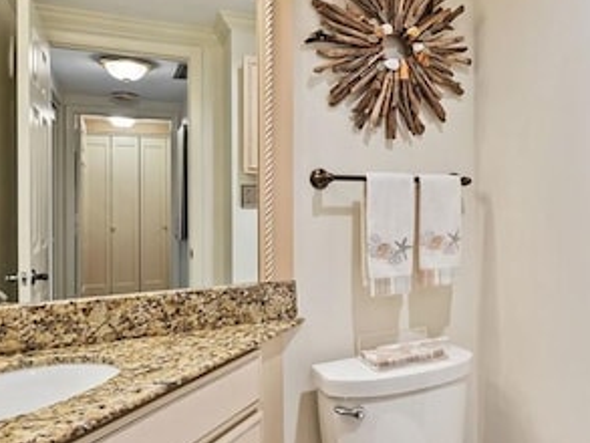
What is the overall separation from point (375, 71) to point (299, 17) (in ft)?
0.89

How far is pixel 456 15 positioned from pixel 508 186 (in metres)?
0.60

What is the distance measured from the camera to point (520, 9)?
1557 millimetres

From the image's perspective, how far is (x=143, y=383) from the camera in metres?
1.11

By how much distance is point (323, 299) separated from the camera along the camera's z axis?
5.45 feet

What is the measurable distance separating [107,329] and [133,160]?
0.44 metres

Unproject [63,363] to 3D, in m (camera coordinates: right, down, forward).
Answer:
(-0.49, 0.31, 1.36)

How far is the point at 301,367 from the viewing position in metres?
1.64

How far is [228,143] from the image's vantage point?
1.61 m

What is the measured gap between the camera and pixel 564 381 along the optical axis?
1420mm

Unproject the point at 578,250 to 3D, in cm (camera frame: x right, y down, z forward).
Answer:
(78, 8, 136)

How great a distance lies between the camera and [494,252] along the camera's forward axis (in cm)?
172

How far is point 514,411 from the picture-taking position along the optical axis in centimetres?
163

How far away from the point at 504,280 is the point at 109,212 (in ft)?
3.84

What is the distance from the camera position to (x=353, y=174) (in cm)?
166

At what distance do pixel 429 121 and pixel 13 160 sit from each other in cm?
115

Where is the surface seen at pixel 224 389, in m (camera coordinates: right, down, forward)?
(-0.14, 0.38, 1.31)

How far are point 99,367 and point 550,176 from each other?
48.8 inches
